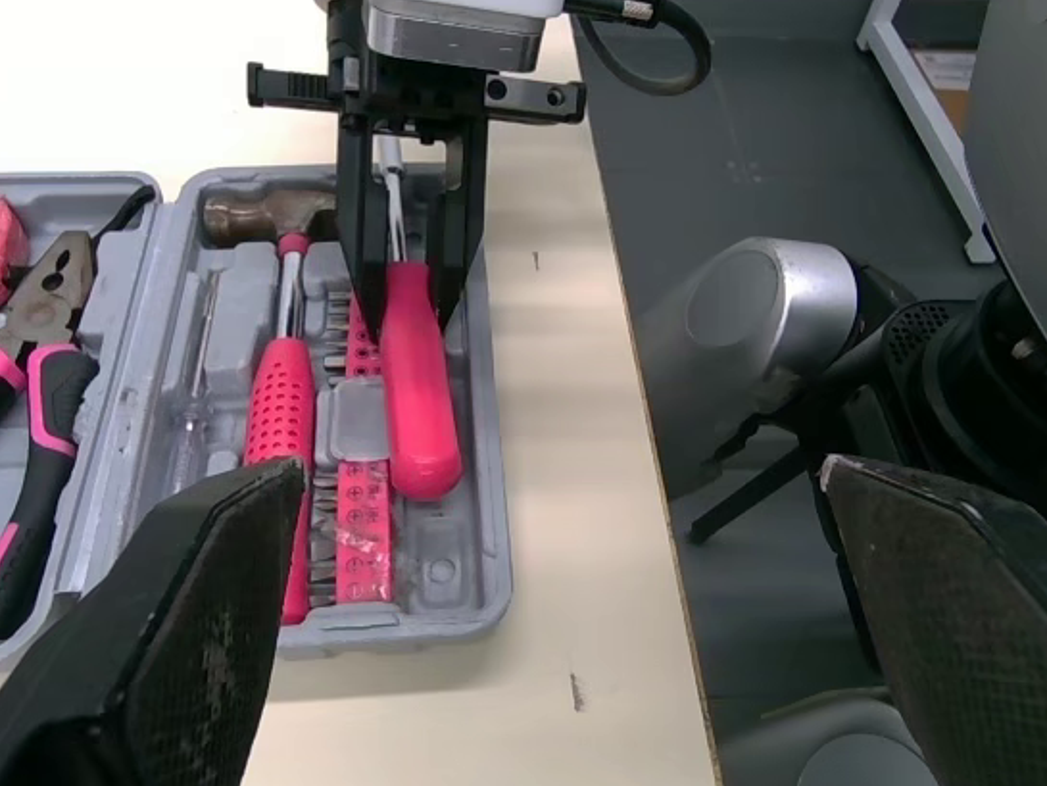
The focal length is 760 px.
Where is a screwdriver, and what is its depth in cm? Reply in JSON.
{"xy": [283, 391], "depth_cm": 24.4}
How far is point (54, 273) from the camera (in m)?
0.27
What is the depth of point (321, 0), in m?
0.23
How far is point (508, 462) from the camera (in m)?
0.26
